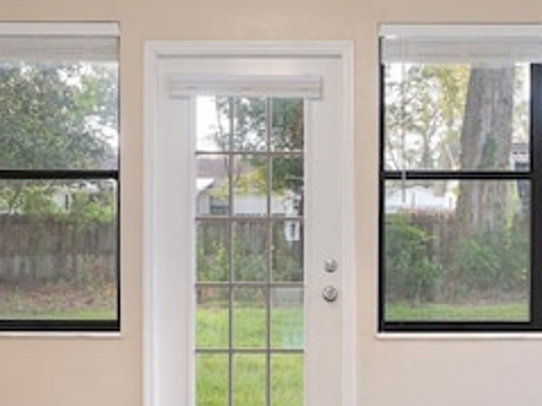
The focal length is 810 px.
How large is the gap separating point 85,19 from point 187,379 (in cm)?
188

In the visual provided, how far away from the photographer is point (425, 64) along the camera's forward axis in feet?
13.4

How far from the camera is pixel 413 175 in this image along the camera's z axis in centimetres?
411

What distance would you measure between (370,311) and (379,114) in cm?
99

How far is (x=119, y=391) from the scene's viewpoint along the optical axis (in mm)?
4118

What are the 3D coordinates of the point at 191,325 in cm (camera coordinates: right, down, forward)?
(-40, 63, 415)

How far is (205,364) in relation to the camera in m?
4.14

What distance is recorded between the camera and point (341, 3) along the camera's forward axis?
4109 millimetres

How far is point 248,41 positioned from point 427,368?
186cm

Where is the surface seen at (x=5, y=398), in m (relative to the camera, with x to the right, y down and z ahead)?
(-1.33, 0.99, 4.16)

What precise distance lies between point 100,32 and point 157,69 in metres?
0.33

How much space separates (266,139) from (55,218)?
1.16 metres

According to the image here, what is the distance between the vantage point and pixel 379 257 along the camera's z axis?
406 cm

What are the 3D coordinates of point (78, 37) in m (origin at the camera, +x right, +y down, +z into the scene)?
(-0.95, -0.82, 4.23)

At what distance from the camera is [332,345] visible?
4.07 metres

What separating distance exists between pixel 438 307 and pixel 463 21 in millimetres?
1444

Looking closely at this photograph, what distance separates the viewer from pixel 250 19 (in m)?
4.14

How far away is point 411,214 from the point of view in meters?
4.12
